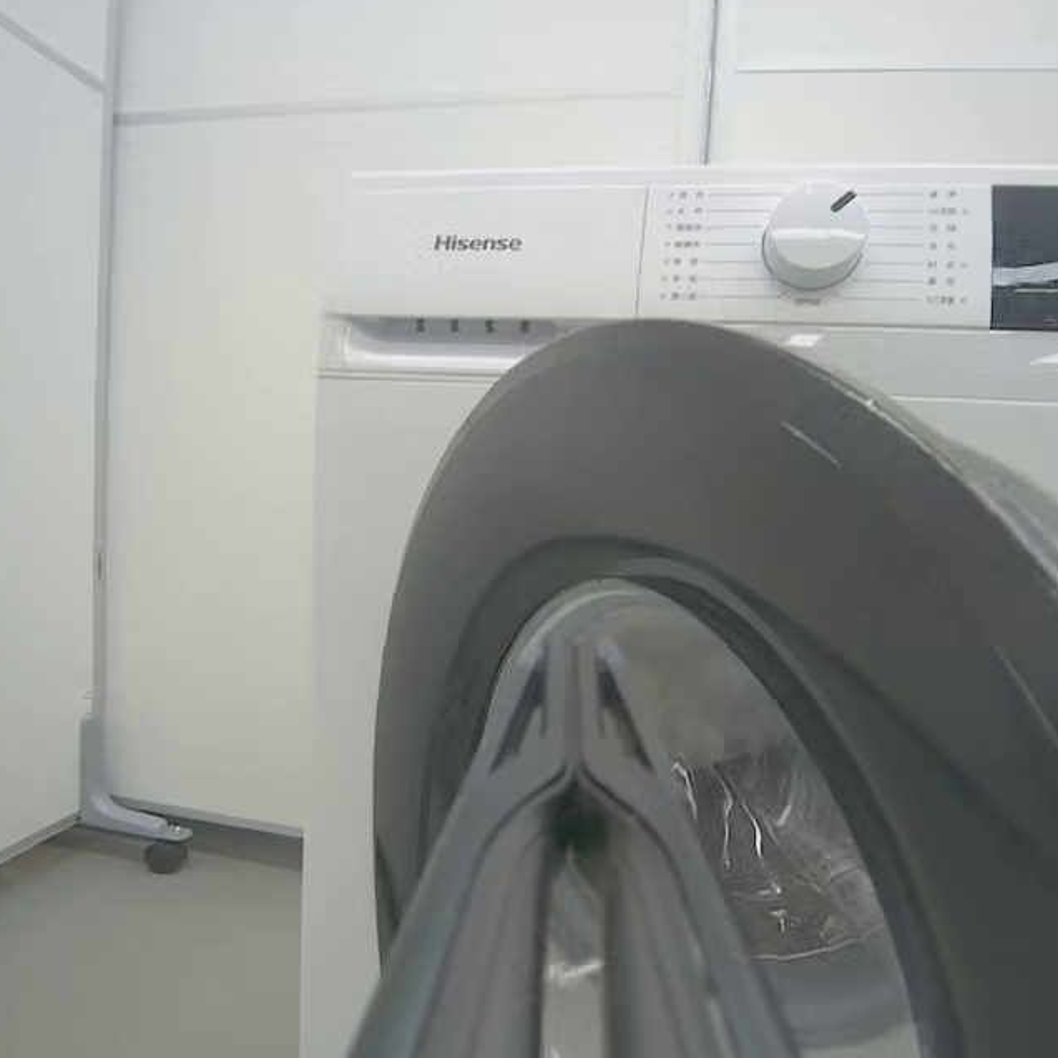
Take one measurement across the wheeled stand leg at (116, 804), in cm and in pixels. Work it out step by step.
Real span ≈ 23.3 cm
Opposite edges: (79, 760), (173, 871)
Span in the image = sqrt((173 - 79)^2 + (871 - 760)^2) = 145 px
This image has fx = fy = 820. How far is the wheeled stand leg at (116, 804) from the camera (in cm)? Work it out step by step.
Depth = focal length * real span / span in the image = 820 * 23.3 / 145 = 131.8 cm
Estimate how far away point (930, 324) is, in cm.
46.1
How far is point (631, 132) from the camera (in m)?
1.065
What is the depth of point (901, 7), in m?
0.959
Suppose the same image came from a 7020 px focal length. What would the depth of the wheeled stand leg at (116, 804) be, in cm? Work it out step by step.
Depth = focal length * real span / span in the image = 7020 * 23.3 / 145 = 1128.0 cm
